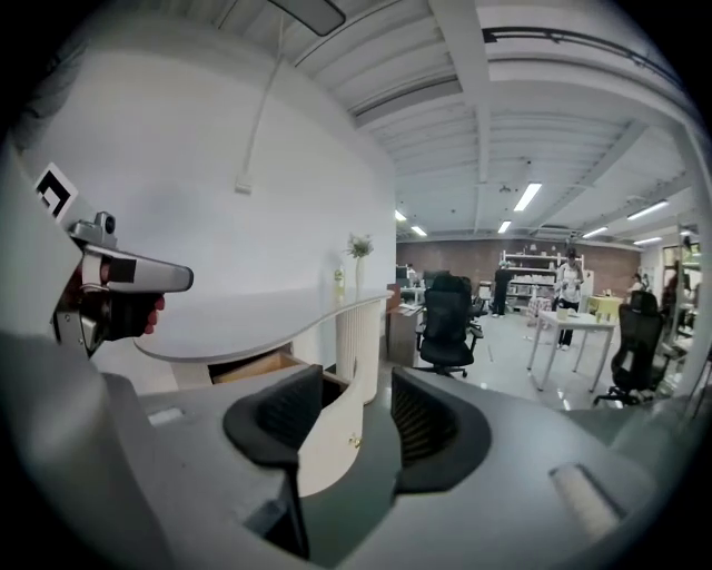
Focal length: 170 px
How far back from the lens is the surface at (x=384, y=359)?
roughly 2.151 metres
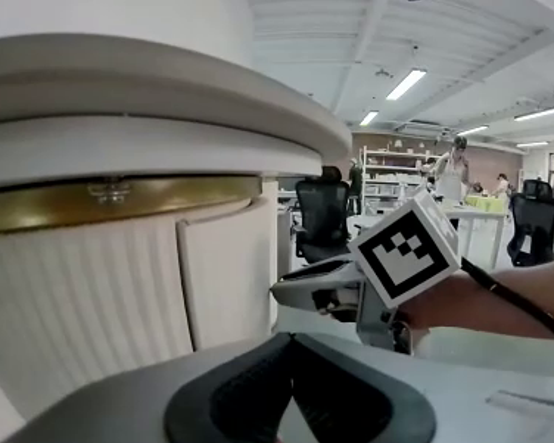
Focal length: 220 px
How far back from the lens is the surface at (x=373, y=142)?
roughly 4.708 metres
